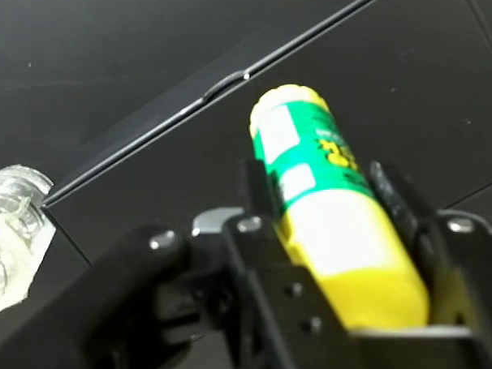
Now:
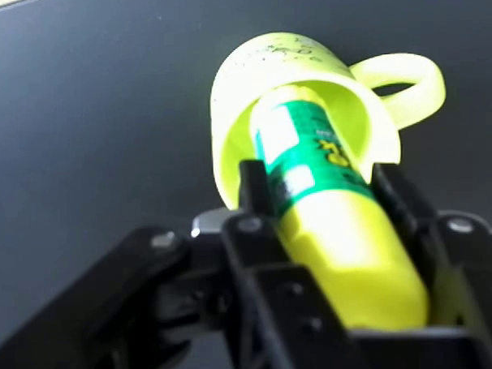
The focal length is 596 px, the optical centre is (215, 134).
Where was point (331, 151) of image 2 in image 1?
moved
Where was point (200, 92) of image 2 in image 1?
out of view
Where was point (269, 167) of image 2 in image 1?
moved
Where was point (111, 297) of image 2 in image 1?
on the gripper
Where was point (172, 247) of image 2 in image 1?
on the gripper
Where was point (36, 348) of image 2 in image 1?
on the gripper
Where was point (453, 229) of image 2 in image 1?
on the gripper
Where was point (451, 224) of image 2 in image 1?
on the gripper
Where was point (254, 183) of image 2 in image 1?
on the gripper
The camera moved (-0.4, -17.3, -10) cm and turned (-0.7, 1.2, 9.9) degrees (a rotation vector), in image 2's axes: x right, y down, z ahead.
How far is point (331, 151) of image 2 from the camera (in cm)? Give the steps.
Match in image 1: it moved, so can't triangulate
Depth by eye ≈ 16.5 cm
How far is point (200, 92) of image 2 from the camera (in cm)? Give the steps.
Match in image 1: out of view, so can't triangulate
Depth by eye ≈ 35.9 cm
